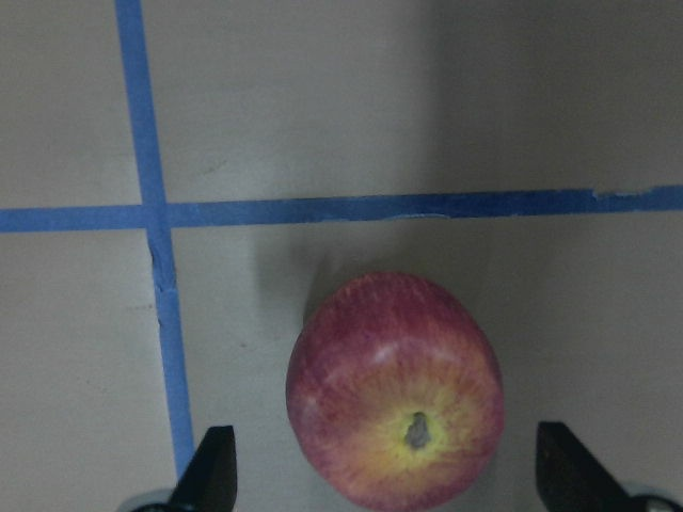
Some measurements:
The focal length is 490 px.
Operator: For this image, determine the depth of point 586,349.
Robot: Roughly 209 mm.
Operator: Not the pixel distance, the real one: how far is point 570,365 from point 268,352?
Robot: Roughly 129 mm.
Operator: depth from camera for point 162,373
Robot: Roughly 216 mm.
Operator: Point 162,373 and point 586,349: distance?
Robot: Roughly 182 mm.
Operator: Judging from the image, how far is point 54,259 from point 343,191?
Robot: Roughly 123 mm.
Operator: Is point 343,191 in excess of 400 mm from the lens? Write 1 for yes and 0 for no.
Robot: 0
Operator: How far is point 356,217 from me, looking through this camera?
Robot: Roughly 197 mm.
Operator: Say the depth of point 54,259.
Robot: Roughly 205 mm.
